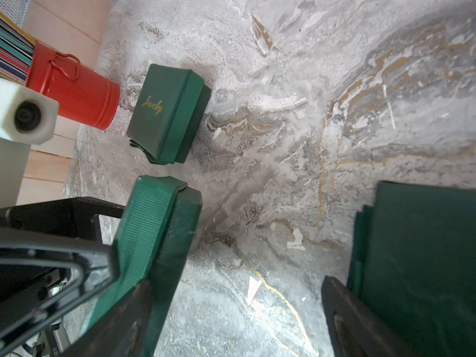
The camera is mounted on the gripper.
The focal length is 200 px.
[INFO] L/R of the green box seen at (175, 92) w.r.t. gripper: Left.
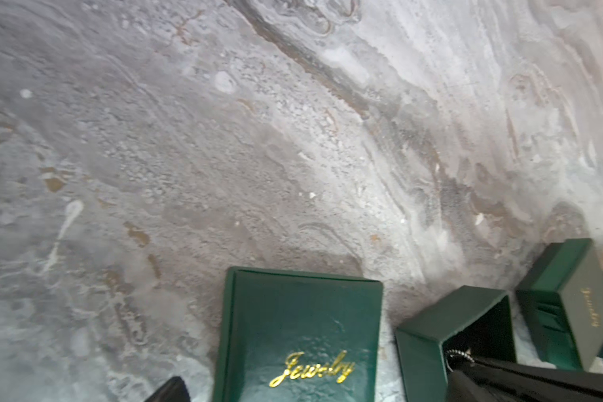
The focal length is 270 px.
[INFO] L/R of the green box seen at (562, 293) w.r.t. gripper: Right.
